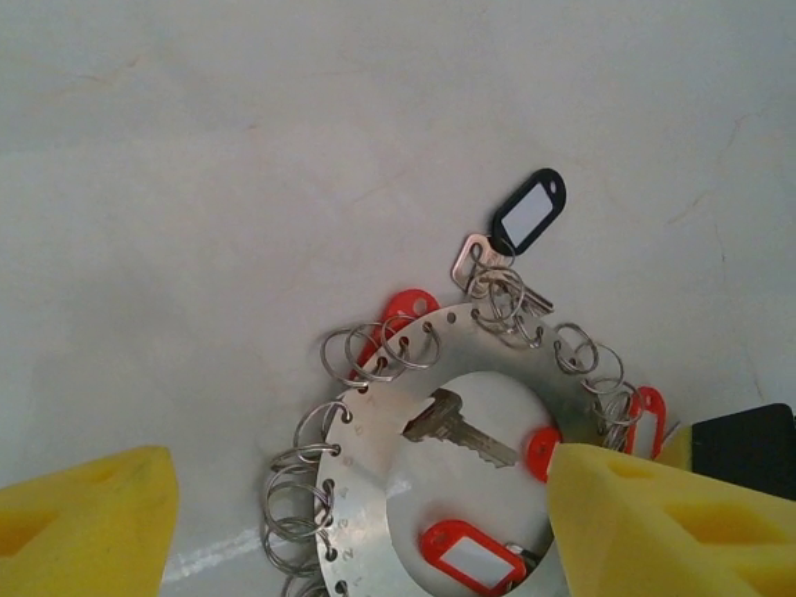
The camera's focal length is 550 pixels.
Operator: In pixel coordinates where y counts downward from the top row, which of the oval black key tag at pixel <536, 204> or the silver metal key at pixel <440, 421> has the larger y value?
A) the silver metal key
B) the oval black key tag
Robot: A) the silver metal key
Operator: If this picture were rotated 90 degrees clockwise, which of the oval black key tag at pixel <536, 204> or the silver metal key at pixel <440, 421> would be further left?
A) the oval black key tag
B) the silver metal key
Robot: B) the silver metal key
